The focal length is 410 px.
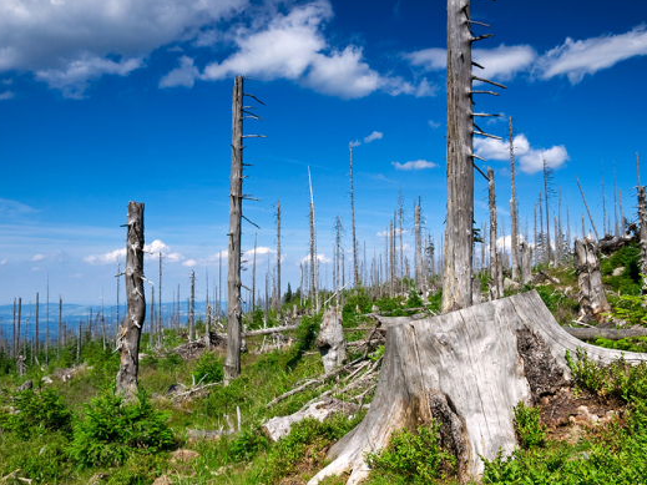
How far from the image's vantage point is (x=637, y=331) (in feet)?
24.2

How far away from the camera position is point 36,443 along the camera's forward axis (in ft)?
26.9

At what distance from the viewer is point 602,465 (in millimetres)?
3174

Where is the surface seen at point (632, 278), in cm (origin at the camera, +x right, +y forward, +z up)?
(1421, 1803, -167)

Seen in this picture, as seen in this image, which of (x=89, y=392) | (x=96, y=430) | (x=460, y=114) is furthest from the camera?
(x=89, y=392)

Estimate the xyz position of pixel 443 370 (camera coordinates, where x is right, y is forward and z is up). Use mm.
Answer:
(1326, 4404, -1424)

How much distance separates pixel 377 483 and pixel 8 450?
7839 mm

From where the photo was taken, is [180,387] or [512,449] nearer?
[512,449]

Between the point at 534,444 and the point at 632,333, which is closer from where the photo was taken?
the point at 534,444

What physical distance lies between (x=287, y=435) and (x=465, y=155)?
4932 mm

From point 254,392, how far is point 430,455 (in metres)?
7.37

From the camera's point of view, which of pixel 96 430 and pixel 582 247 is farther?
pixel 582 247

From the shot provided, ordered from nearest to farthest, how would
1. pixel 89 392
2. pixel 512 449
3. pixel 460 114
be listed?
pixel 512 449 < pixel 460 114 < pixel 89 392

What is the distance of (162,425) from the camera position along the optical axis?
746 cm

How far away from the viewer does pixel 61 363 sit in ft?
109

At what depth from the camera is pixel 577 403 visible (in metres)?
4.44

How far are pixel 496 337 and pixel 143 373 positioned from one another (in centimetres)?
1660

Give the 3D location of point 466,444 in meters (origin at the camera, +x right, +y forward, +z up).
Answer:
(1.49, 4.09, -2.10)

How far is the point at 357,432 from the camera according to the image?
5.08 metres

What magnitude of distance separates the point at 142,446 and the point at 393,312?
1164cm

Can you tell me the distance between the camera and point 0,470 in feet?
23.8

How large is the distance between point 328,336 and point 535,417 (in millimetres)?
6374

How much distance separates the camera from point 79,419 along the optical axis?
32.1ft
